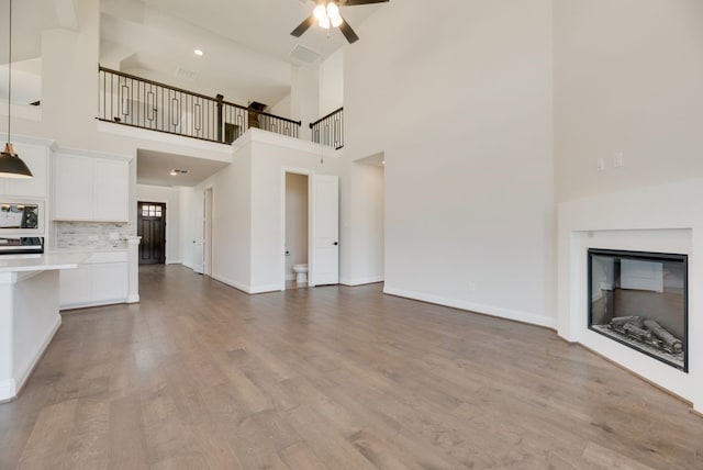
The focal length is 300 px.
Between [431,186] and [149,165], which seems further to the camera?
[149,165]

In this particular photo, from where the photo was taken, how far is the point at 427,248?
455 cm

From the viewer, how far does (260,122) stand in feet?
30.8

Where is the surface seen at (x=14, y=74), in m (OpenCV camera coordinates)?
(-7.16, -3.42, 6.35)

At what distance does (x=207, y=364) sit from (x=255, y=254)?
303 cm

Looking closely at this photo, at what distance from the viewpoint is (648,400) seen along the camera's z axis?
74.0 inches

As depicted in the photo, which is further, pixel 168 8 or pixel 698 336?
pixel 168 8

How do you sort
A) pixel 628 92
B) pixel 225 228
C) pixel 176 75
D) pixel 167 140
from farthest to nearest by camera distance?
1. pixel 176 75
2. pixel 225 228
3. pixel 167 140
4. pixel 628 92

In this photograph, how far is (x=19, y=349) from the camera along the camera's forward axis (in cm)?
203

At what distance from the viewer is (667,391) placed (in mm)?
1960

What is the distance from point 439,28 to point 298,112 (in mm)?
4068

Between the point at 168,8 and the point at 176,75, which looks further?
the point at 176,75

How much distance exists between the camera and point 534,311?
3391 mm

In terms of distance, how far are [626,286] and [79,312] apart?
627cm

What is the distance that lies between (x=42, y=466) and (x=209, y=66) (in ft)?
28.2

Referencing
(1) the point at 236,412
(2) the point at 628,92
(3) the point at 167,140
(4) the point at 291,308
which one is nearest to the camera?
(1) the point at 236,412

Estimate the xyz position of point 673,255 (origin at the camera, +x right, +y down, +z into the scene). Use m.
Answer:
(2.18, 0.14, 2.02)

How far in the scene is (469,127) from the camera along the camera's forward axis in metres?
3.99

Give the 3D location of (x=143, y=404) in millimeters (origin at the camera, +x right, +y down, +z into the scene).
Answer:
(-1277, 1041, 1831)

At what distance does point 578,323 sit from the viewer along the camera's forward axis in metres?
2.85

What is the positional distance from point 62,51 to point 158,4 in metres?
1.88

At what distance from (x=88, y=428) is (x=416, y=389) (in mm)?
1898

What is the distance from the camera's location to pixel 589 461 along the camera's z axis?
1.37 metres
